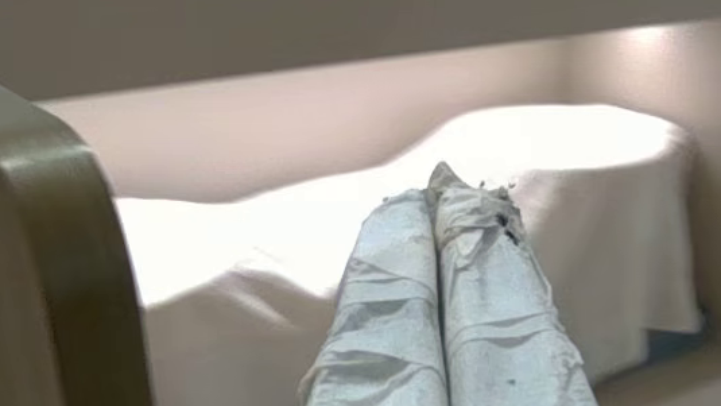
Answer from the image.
Prompt: What is the depth value of the spot at pixel <53, 372>?
Response: 0.142 m

Prompt: Let me know the depth of the spot at pixel <10, 232>.
Response: 0.144 m

Prompt: Estimate depth: the spot at pixel <301, 124>.
Response: 0.960 m

Prompt: The spot at pixel <287, 26> and the spot at pixel <262, 154>: which one is nearer to the camera?
Response: The spot at pixel <287, 26>

